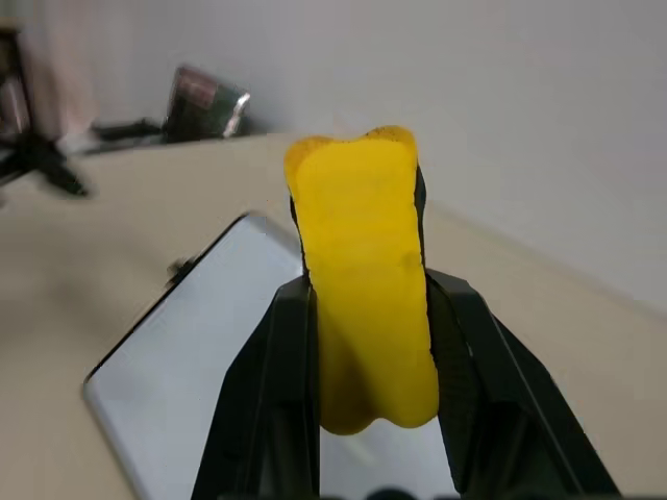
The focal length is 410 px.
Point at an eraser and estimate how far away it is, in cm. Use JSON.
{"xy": [365, 303], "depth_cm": 8.1}
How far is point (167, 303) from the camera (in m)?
0.343
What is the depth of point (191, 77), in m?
0.869
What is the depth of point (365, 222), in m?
0.085
